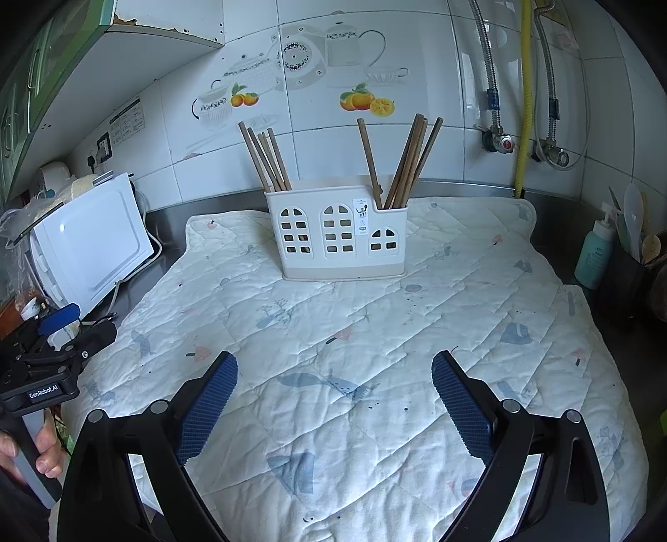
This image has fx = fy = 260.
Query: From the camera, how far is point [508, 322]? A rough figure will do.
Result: about 27 cm
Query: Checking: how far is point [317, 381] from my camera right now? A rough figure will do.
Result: about 25 cm
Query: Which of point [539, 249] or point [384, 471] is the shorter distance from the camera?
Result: point [384, 471]
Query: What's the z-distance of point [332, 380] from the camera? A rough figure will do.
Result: about 25 cm
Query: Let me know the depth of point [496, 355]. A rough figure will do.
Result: about 23 cm
